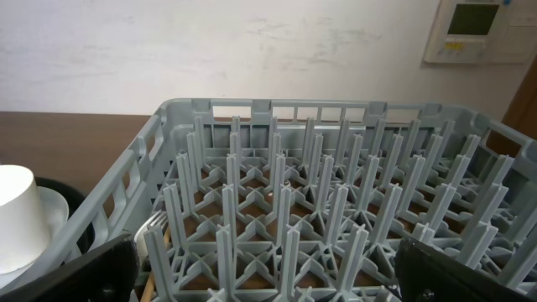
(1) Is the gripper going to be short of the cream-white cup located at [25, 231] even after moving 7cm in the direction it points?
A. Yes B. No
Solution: A.
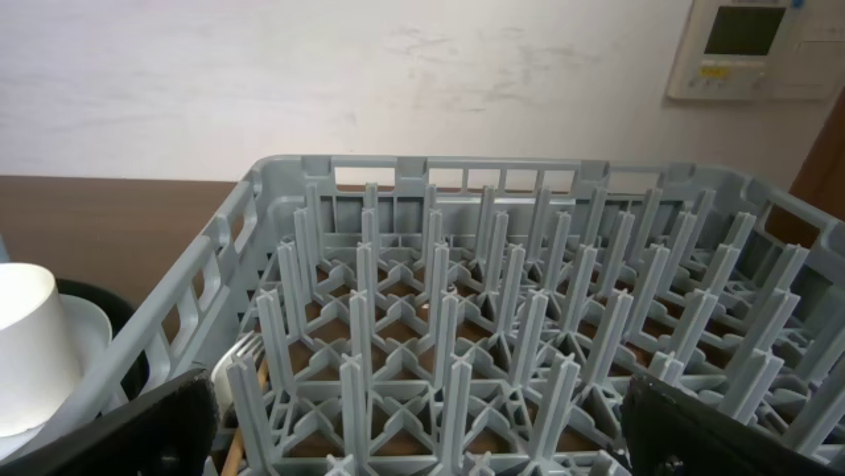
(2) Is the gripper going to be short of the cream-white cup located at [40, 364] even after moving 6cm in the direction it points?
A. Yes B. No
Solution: A.
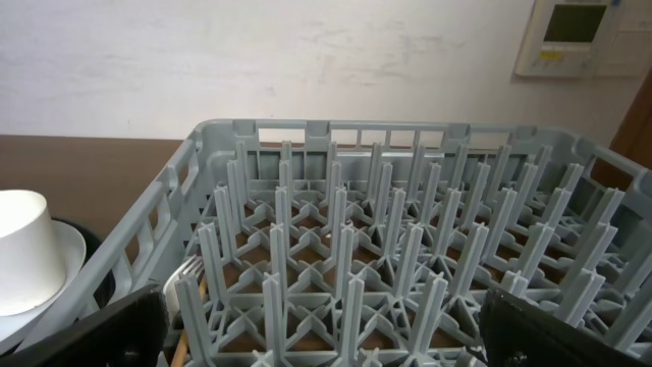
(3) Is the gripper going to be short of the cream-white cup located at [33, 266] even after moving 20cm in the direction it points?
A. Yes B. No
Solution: B.
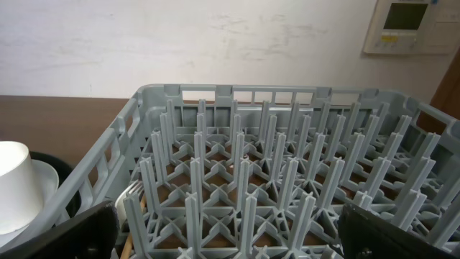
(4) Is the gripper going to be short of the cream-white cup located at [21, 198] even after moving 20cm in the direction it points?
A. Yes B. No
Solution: B.
